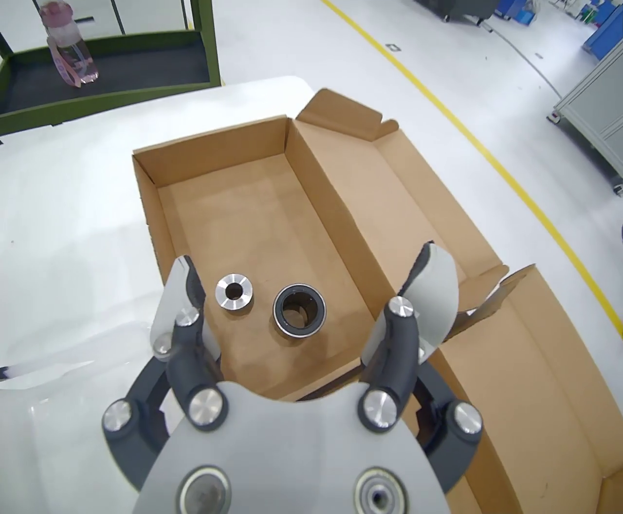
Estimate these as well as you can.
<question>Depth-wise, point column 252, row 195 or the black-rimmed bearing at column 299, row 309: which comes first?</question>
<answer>black-rimmed bearing at column 299, row 309</answer>
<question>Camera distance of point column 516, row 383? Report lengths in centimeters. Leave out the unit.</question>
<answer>24.9</answer>
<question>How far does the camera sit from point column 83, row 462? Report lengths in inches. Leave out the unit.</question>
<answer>8.0</answer>
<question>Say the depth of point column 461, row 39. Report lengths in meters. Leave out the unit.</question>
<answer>2.156</answer>
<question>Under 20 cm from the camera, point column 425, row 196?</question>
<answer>No</answer>
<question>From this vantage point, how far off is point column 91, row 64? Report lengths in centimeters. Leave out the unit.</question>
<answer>64.0</answer>
